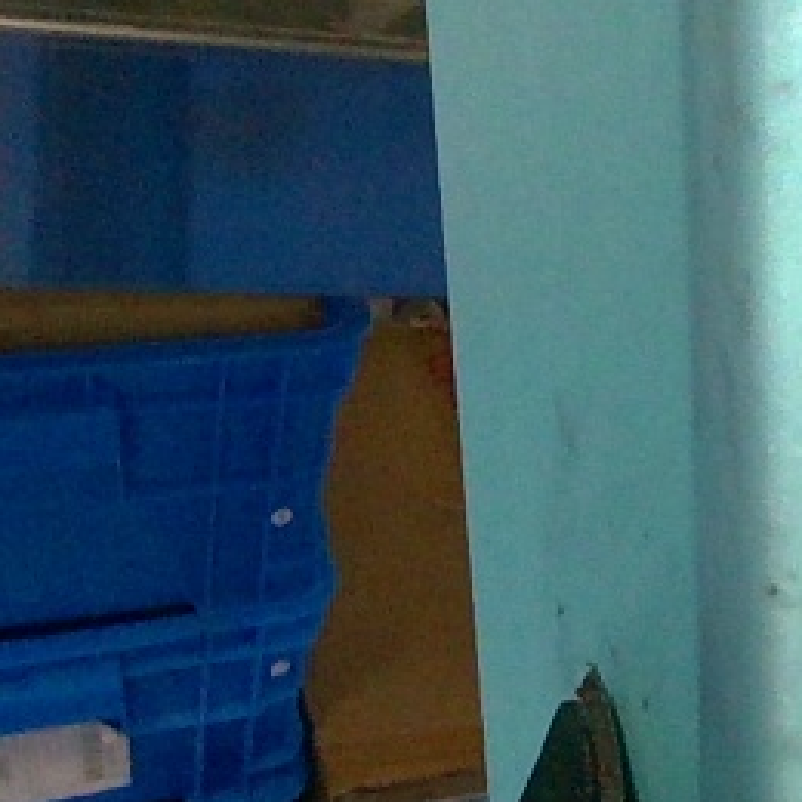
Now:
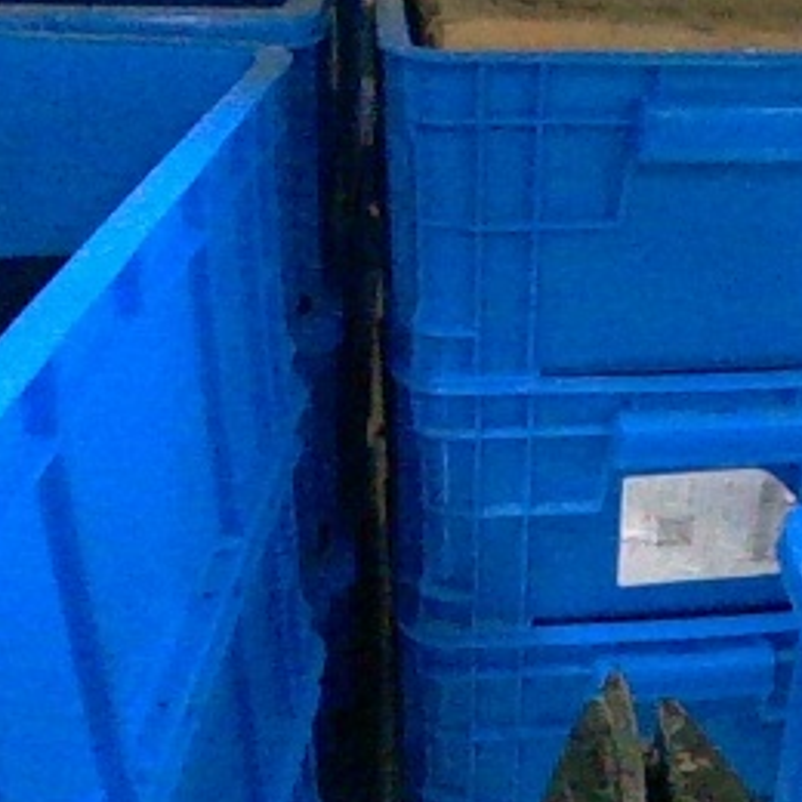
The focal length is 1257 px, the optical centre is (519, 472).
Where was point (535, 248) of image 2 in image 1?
out of view
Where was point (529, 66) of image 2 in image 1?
out of view
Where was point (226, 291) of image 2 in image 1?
out of view
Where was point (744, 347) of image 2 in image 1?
[30, 613]
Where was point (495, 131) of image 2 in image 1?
out of view
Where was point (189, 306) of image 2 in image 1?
out of view
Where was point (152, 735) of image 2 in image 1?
out of view
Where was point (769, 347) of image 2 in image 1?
[60, 610]
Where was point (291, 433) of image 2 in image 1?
out of view
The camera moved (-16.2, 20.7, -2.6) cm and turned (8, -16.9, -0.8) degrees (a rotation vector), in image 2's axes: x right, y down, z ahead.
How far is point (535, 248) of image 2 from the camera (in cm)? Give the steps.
Match in image 1: out of view, so can't triangulate
Depth ≈ 57.5 cm
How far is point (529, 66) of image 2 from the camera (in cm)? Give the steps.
Match in image 1: out of view, so can't triangulate
Depth ≈ 53.4 cm
